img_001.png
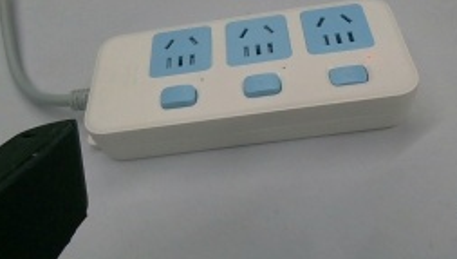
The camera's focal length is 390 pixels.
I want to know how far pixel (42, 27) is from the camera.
In camera coordinates, pixel (42, 27) has a depth of 29.8 centimetres.

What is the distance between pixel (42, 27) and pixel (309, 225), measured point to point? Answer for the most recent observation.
Going straight from pixel (42, 27) to pixel (309, 225) covers 24.4 centimetres.

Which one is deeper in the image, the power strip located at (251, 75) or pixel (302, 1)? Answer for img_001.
Comparing how far pixel (302, 1) and the power strip located at (251, 75) are from the camera, the farther is pixel (302, 1).

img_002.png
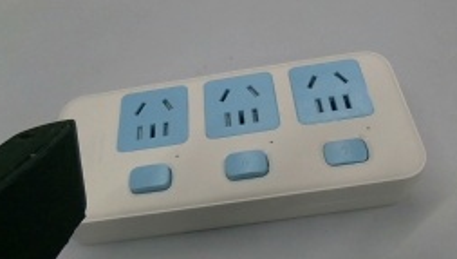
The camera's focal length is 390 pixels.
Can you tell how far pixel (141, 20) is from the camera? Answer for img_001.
The depth of pixel (141, 20) is 28.4 centimetres.

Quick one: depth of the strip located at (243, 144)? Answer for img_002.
From the lens, the strip located at (243, 144) is about 17.4 centimetres away.

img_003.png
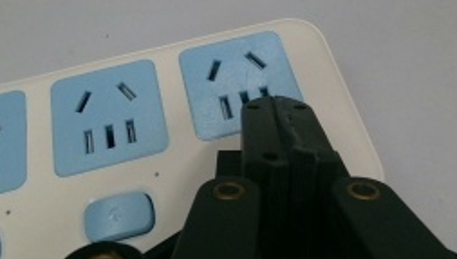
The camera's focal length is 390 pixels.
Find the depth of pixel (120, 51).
The distance from the camera to pixel (120, 51) is 17.1 centimetres.

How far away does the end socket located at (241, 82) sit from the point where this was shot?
From the lens, the end socket located at (241, 82) is about 12.4 centimetres away.

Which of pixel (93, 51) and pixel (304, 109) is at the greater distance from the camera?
Checking pixel (93, 51) against pixel (304, 109), the farther from the camera turns out to be pixel (93, 51).

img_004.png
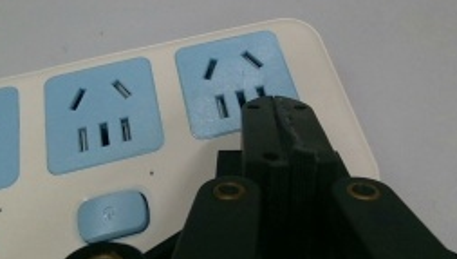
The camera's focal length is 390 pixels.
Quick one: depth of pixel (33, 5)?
Pixel (33, 5) sits 18.3 centimetres from the camera.

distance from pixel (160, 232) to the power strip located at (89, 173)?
From pixel (160, 232) to the power strip located at (89, 173) it is 2.7 centimetres.

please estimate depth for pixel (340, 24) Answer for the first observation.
From where the picture was taken, pixel (340, 24) is about 20.7 centimetres away.

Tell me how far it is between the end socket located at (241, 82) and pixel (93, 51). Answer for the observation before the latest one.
The end socket located at (241, 82) and pixel (93, 51) are 8.1 centimetres apart.

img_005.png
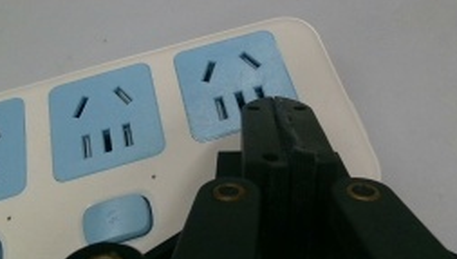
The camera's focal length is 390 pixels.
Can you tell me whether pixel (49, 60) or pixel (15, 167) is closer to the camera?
Comparing how far pixel (49, 60) and pixel (15, 167) are from the camera, the nearer is pixel (15, 167).

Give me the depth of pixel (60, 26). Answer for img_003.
The range from the camera to pixel (60, 26) is 17.9 centimetres.

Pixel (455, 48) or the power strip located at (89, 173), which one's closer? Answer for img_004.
Of the power strip located at (89, 173) and pixel (455, 48), the one in front from the camera's view is the power strip located at (89, 173).

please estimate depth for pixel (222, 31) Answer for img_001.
From the look of it, pixel (222, 31) is 22.0 centimetres from the camera.

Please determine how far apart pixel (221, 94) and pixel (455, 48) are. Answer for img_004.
The 3D distance between pixel (221, 94) and pixel (455, 48) comes to 10.8 centimetres.

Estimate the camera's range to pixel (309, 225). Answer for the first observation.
Along the camera's viewing axis, pixel (309, 225) is 18.1 centimetres out.

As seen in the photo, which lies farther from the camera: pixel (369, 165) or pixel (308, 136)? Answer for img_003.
Of pixel (369, 165) and pixel (308, 136), the one farther from the camera is pixel (369, 165).

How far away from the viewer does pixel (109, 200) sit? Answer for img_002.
From the lens, pixel (109, 200) is about 17.0 centimetres away.

